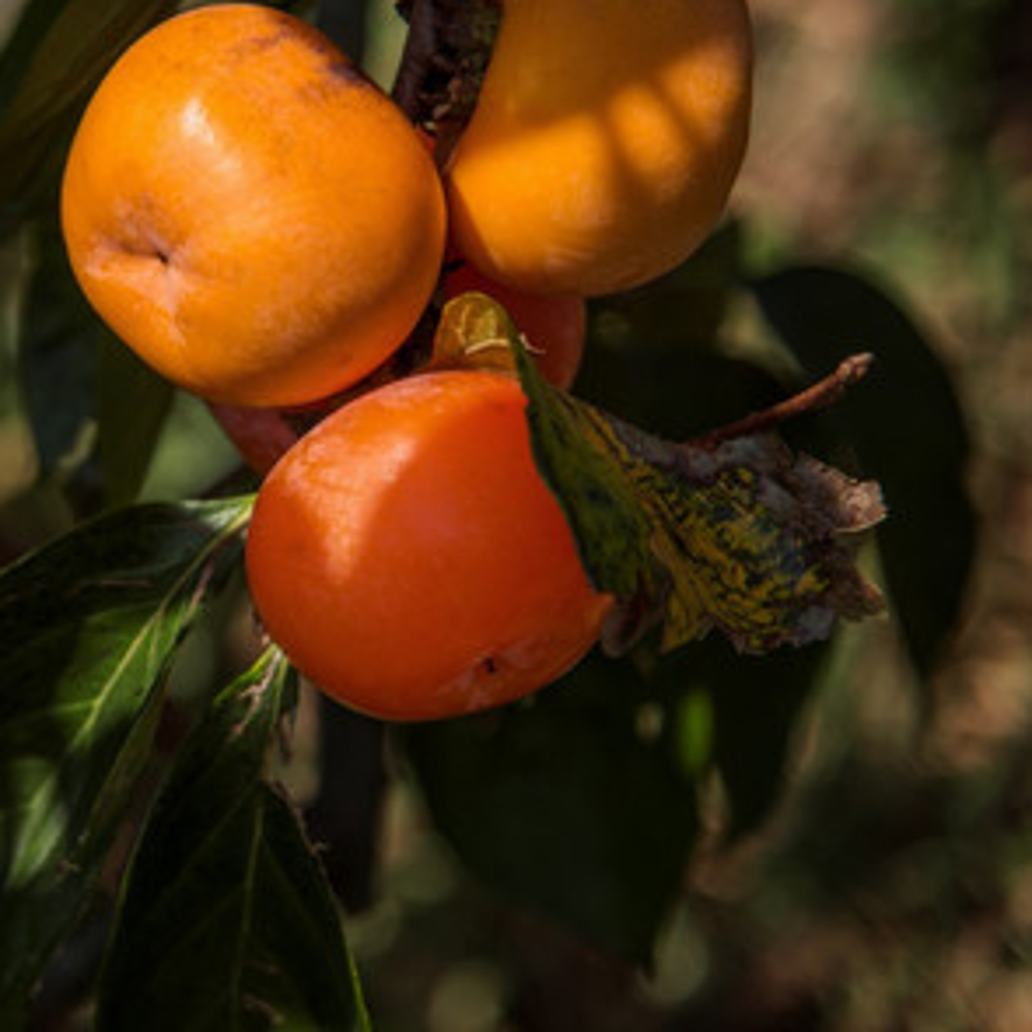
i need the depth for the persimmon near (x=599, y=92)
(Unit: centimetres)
Roughly 47.0 centimetres.

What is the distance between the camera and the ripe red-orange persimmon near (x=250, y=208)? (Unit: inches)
Roughly 18.4 inches.

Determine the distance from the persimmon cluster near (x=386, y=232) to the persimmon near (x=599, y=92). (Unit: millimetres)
Roughly 40 millimetres.

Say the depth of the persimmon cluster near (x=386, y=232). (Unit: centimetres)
Roughly 46.6 centimetres.

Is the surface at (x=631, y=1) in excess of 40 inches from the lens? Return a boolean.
False

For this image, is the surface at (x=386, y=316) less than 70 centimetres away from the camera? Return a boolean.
True

